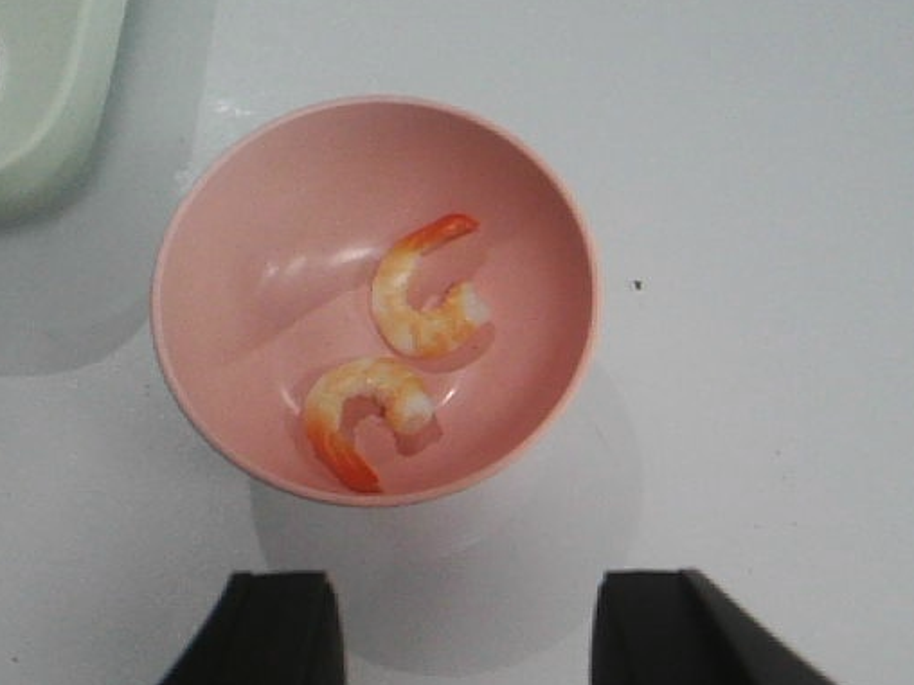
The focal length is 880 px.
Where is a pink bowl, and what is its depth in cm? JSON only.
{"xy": [274, 249], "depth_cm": 30.7}
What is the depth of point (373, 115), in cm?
29.1
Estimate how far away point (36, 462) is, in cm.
31.1
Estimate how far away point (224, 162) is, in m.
0.280
